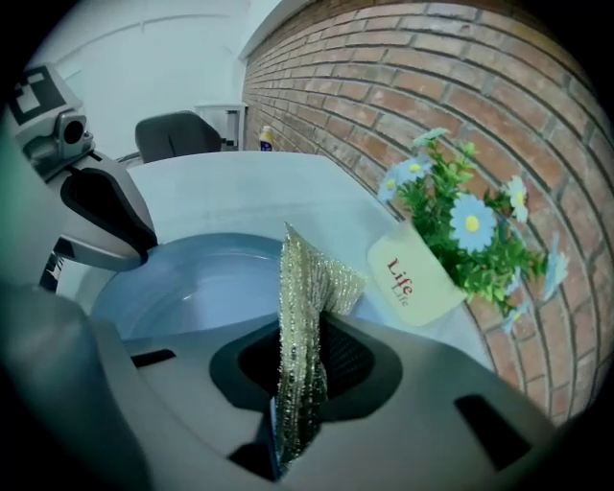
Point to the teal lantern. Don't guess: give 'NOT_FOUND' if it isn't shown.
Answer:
NOT_FOUND
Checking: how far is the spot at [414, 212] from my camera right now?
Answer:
12.4 cm
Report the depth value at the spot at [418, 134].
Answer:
19.9 cm
